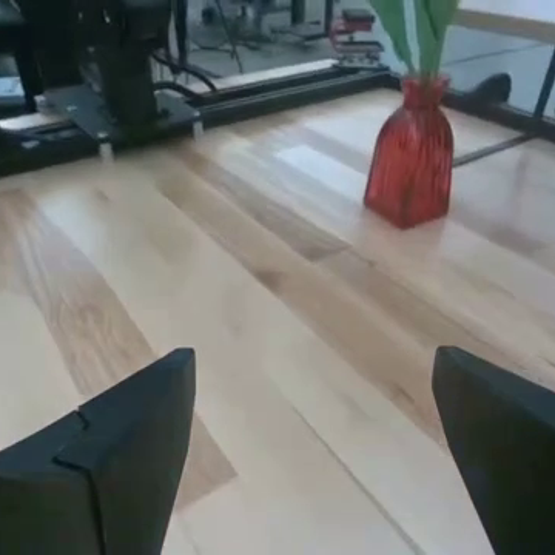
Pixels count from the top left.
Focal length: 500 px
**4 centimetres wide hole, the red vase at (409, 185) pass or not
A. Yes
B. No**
B.

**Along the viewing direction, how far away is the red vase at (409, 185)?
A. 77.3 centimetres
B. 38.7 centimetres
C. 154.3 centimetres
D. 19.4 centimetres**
B.

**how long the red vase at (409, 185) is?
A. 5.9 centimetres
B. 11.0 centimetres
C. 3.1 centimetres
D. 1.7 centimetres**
B.

